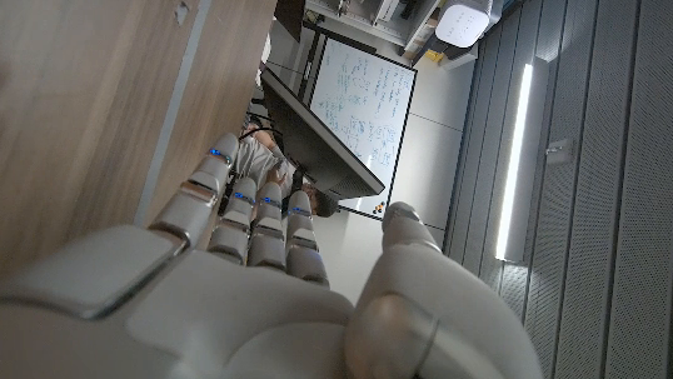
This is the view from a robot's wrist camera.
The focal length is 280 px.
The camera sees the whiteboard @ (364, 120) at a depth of 2196 mm.
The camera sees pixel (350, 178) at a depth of 683 mm.
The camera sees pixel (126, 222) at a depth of 207 mm.
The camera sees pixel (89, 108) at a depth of 147 mm.
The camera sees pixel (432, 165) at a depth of 2511 mm.
